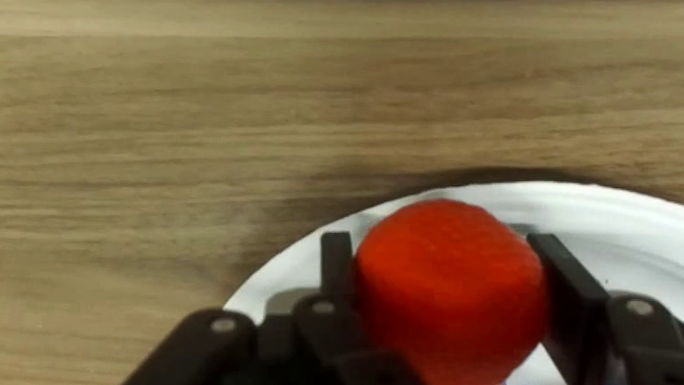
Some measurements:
- Can you tell how far the white plate @ (640,220) is from the camera?
- 17.1 centimetres
- Can you tell how far the ball @ (451,295) is from the camera?
- 13.8 centimetres
- Can you tell how far pixel (385,195) is from the camera?
- 19.9 centimetres
- Can you tell how far pixel (453,244) is from the camera?
- 14.8 centimetres
- Can you tell how far pixel (550,370) is from the camera?
- 22.9 centimetres
- Can you tell how far pixel (494,342) is from the camera?
- 13.9 centimetres
- I'd like to know the distance between the ball @ (451,295) and the white plate @ (640,220).
- 6.5 centimetres
